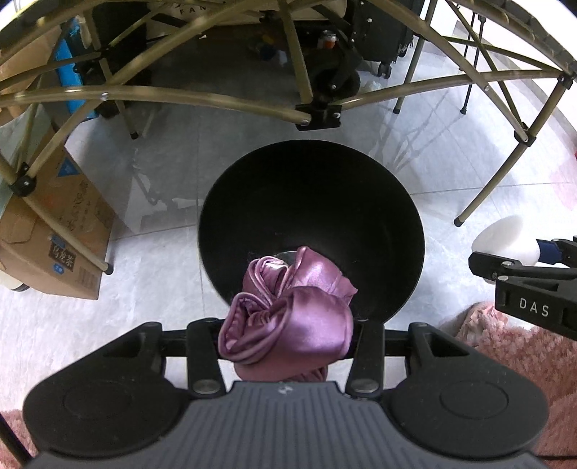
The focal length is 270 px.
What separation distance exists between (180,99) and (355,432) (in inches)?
9.89

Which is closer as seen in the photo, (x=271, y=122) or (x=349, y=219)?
(x=349, y=219)

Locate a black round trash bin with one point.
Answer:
[310, 202]

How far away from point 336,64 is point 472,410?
2.526 ft

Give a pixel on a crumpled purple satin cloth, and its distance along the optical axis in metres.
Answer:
[289, 318], 0.101 metres

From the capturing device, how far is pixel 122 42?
412mm

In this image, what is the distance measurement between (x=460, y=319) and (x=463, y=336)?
0.281 feet

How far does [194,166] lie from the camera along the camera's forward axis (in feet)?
2.03

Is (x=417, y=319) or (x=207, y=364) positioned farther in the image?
(x=417, y=319)

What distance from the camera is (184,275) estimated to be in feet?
1.64

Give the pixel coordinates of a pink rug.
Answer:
(523, 361)

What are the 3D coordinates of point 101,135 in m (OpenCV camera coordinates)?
(-0.609, -0.347, 0.680)

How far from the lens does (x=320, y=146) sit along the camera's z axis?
0.963 ft

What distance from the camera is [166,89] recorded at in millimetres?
191

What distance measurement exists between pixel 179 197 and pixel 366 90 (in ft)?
2.17

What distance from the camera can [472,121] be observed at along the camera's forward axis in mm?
799

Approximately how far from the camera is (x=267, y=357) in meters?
0.10

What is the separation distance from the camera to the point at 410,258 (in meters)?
0.25

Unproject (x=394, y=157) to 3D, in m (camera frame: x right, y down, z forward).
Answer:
(0.289, -0.226, 0.663)

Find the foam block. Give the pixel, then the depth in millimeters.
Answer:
[505, 238], 155 millimeters

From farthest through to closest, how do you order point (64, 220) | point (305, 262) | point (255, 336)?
1. point (64, 220)
2. point (305, 262)
3. point (255, 336)
